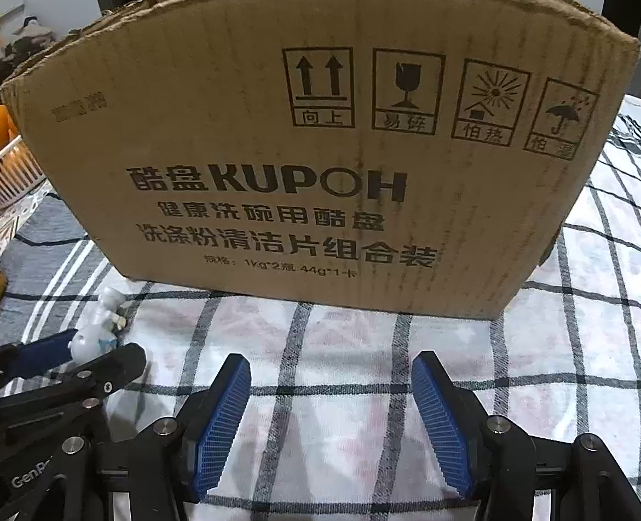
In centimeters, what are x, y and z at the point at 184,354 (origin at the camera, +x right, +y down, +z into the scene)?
(-7.3, 4.9, 16.5)

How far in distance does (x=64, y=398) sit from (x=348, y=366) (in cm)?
12.7

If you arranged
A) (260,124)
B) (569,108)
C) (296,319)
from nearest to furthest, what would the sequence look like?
(569,108)
(260,124)
(296,319)

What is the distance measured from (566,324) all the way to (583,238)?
0.08 m

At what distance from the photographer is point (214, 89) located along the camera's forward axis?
0.08m

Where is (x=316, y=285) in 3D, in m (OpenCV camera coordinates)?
(-0.002, 0.012, 0.157)

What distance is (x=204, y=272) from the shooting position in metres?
0.17

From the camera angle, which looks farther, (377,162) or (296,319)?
(296,319)

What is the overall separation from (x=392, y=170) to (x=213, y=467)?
9.5 cm

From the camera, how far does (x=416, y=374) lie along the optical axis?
0.11m

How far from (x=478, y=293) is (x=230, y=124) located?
0.12m

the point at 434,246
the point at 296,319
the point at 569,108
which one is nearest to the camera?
the point at 569,108

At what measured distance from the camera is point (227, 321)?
0.17 m

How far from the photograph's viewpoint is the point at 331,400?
0.15 m

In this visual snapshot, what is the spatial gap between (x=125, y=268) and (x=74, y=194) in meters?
0.07

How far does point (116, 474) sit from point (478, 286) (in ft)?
0.47

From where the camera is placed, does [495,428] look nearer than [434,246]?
Yes

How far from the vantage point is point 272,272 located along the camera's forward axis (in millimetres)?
154

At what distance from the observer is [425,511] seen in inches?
4.32

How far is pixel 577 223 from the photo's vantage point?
0.20 m

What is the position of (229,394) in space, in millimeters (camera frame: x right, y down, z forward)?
(-27, 39, 92)

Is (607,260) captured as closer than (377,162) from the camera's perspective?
No

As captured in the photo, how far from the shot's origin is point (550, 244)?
0.10 m
